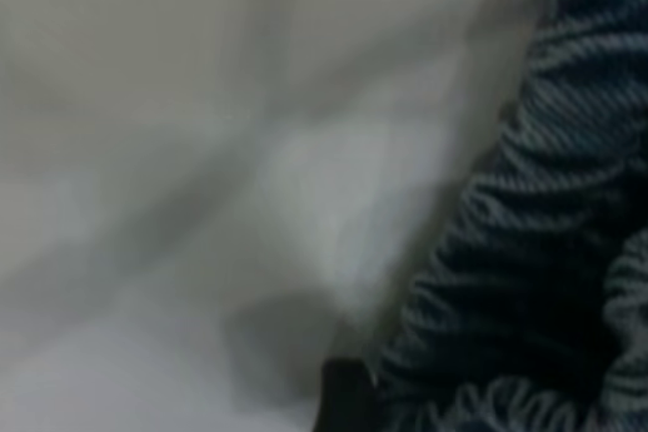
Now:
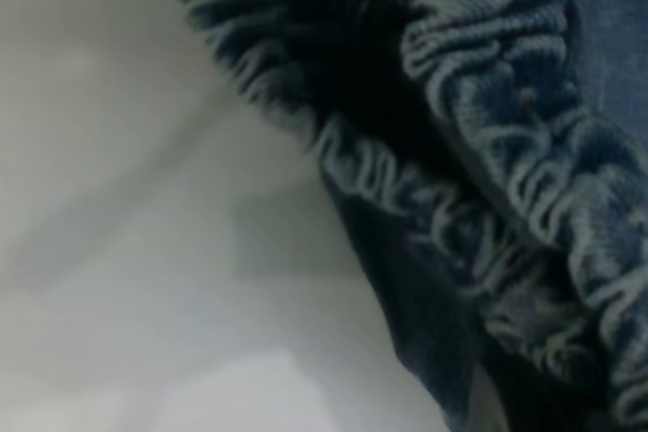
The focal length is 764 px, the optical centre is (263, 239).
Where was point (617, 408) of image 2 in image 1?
on the gripper
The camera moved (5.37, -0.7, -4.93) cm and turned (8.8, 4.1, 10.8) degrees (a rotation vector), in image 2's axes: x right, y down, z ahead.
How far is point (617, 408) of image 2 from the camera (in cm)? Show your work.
Same point in image 1: it moves with the camera, so can't triangulate
Estimated depth ≈ 10.5 cm
